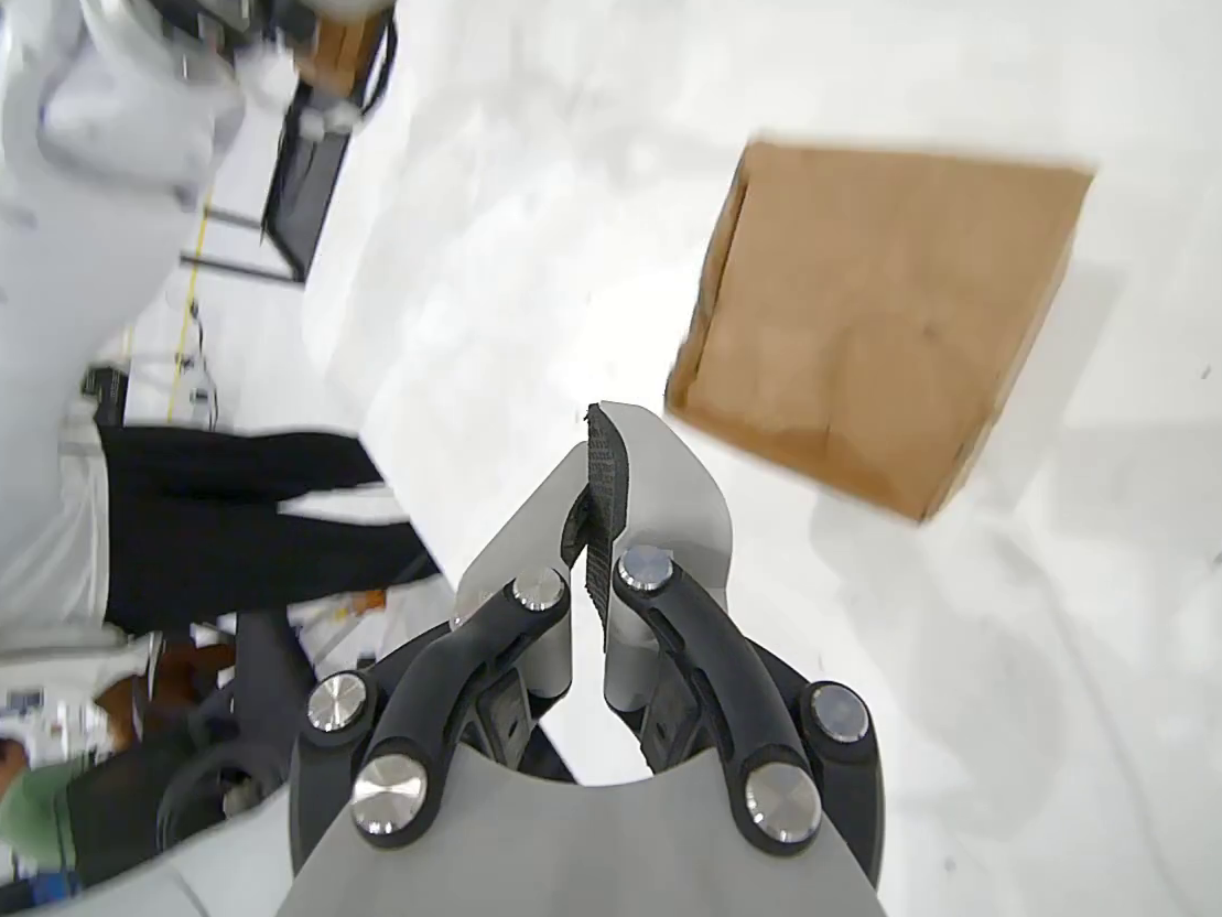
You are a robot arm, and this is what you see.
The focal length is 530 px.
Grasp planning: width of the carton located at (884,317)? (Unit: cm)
My estimate is 8.8 cm.

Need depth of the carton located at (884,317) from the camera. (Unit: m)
It's about 0.129 m away.

